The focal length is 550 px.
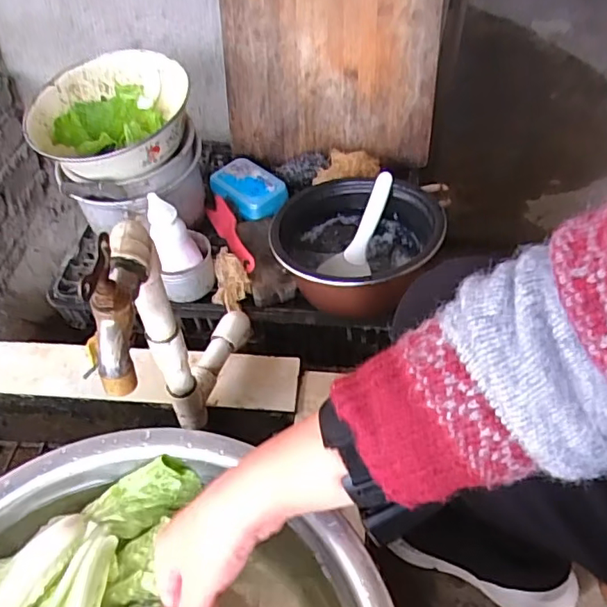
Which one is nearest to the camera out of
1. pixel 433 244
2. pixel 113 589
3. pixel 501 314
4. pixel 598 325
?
pixel 598 325

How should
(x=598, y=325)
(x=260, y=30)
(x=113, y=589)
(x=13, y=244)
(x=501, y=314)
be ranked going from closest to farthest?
(x=598, y=325)
(x=501, y=314)
(x=113, y=589)
(x=260, y=30)
(x=13, y=244)

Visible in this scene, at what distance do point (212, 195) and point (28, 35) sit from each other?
0.42 m

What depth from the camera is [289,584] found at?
43.5 centimetres

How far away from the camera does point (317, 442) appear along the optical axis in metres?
0.33

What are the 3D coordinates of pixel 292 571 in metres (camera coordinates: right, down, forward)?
(-0.009, 0.213, 0.439)

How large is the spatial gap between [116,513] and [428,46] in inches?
28.74

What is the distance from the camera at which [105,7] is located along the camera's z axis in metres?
0.85

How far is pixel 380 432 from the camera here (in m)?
0.31

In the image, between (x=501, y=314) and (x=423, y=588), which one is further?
(x=423, y=588)

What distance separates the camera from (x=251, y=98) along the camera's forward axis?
0.84m

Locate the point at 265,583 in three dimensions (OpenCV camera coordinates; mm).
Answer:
(-31, 227, 449)

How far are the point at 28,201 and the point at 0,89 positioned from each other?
0.669 feet

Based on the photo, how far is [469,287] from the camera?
1.024ft

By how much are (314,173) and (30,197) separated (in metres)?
0.56

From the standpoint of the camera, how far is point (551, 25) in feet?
6.46

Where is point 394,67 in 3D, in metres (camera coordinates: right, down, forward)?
(0.134, -0.349, 0.817)

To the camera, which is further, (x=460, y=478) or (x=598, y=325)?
(x=460, y=478)

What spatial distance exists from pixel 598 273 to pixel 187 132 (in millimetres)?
576

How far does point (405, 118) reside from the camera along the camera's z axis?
0.83 m

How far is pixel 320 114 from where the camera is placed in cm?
84.8

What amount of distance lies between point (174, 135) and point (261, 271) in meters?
0.20

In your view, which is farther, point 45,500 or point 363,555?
point 45,500
